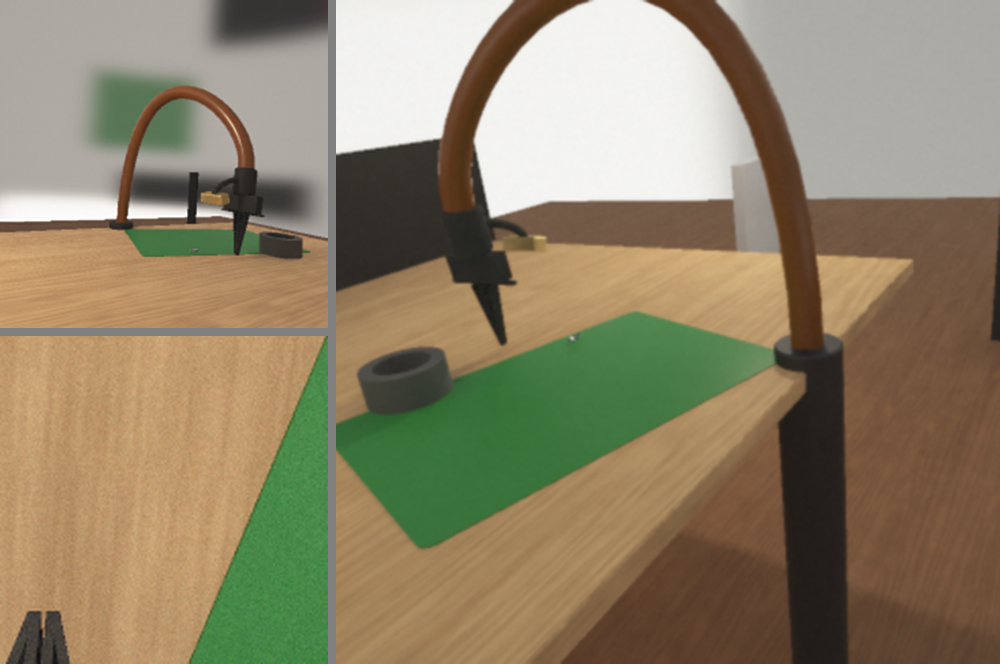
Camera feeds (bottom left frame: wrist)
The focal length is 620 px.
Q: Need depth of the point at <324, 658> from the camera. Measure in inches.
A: 6in
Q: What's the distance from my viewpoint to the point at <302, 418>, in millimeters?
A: 143mm
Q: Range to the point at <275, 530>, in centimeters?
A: 15cm
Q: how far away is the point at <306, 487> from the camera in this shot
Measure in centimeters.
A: 15cm
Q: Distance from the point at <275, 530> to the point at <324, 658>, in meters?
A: 0.04m
